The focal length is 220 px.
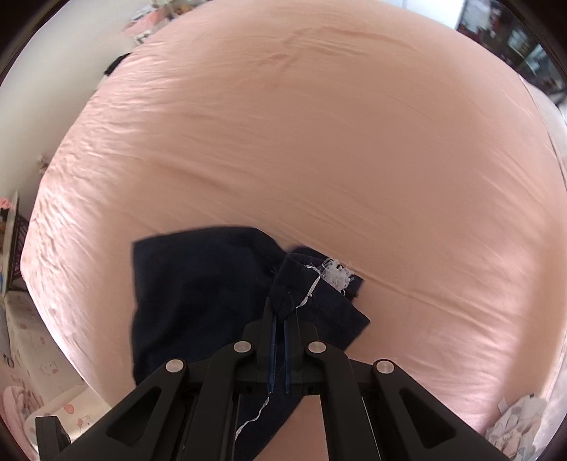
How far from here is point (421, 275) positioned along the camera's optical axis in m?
0.21

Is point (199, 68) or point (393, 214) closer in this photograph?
point (393, 214)

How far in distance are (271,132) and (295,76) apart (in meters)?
0.13

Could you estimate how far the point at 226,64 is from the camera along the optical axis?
0.988ft

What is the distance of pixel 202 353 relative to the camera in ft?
0.62

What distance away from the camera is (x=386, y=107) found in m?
0.25

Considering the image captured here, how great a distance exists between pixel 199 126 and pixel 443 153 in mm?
364

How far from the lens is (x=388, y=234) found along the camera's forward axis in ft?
0.73

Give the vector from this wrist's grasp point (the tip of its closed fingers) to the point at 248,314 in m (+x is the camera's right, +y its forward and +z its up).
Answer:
(-0.033, 0.065, -0.028)

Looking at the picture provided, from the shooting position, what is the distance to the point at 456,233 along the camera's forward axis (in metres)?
0.21

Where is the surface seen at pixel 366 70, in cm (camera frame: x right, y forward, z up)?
(14.7, 26.5, 30.6)

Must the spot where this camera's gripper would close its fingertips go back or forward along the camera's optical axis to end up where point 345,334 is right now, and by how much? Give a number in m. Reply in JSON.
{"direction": "forward", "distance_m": 0.050}

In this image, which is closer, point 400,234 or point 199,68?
point 400,234

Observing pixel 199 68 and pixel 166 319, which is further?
pixel 199 68

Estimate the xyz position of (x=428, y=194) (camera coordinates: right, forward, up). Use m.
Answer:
(0.184, 0.223, 0.064)

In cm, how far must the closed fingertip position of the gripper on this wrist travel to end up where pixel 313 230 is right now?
11.9

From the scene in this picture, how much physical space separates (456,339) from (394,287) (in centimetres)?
12.3

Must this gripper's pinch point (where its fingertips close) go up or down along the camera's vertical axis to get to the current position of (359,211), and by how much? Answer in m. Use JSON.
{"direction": "up", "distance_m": 0.075}

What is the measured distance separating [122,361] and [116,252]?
168mm

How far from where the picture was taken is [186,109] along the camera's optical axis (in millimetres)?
287

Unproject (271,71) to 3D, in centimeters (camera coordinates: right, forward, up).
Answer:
(-1.9, 28.3, 29.8)

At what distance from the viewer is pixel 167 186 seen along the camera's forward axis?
0.26 m

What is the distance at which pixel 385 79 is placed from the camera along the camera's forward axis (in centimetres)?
25.8

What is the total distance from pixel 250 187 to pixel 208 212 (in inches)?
2.22

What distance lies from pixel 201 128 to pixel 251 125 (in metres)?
0.08
